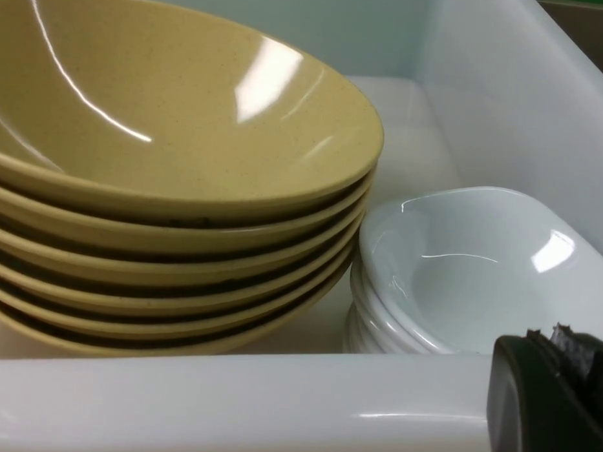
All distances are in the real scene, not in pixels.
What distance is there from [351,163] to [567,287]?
0.438 ft

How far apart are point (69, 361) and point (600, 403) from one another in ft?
0.48

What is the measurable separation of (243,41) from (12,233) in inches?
7.75

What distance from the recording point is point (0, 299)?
24.5 cm

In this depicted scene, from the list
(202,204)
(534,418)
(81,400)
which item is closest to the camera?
(534,418)

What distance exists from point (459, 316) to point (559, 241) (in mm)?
71

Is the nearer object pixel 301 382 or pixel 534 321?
pixel 301 382

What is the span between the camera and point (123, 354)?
0.26m

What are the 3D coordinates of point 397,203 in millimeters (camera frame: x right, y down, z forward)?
(52, -12, 313)

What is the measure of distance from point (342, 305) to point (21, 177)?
240 mm

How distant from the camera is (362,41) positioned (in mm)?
601

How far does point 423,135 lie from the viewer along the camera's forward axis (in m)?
0.56

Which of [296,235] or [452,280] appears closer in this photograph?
[296,235]

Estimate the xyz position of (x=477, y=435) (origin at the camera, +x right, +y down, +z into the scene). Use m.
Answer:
(0.054, 0.064, 0.176)

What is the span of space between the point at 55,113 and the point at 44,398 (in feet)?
0.71

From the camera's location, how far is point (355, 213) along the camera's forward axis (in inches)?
10.77

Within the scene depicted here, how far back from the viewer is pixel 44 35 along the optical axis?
336 mm

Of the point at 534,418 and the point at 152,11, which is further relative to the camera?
the point at 152,11

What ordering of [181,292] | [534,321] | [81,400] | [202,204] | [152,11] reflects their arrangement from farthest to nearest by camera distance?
[152,11] → [534,321] → [181,292] → [202,204] → [81,400]

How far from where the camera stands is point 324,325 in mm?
380

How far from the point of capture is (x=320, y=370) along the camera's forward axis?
18.3 cm

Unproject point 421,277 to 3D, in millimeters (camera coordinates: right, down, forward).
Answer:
(63, 27, 305)

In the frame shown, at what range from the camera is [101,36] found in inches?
13.86
